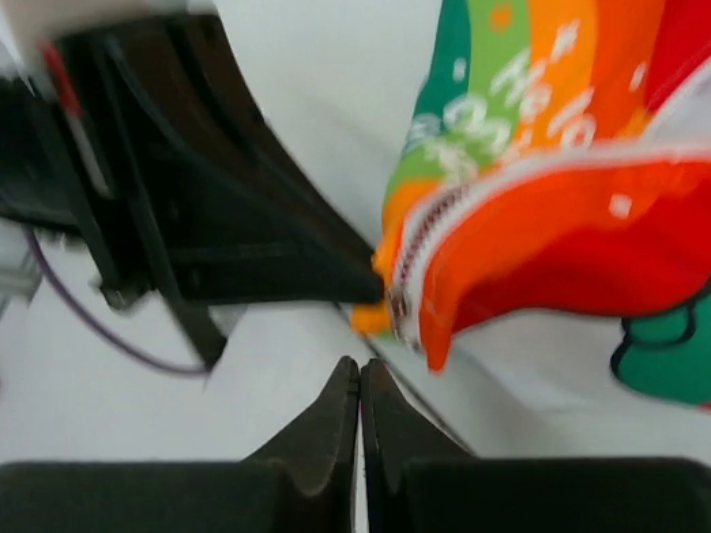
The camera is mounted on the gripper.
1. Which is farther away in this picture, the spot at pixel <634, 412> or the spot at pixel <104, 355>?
The spot at pixel <104, 355>
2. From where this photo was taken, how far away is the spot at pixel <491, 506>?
Approximately 1.2 inches
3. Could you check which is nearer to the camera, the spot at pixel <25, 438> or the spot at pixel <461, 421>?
The spot at pixel <461, 421>
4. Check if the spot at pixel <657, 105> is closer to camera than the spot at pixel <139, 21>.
Nope
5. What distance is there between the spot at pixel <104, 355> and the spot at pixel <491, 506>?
Approximately 24.1 inches
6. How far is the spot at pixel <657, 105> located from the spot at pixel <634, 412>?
Approximately 6.0 inches
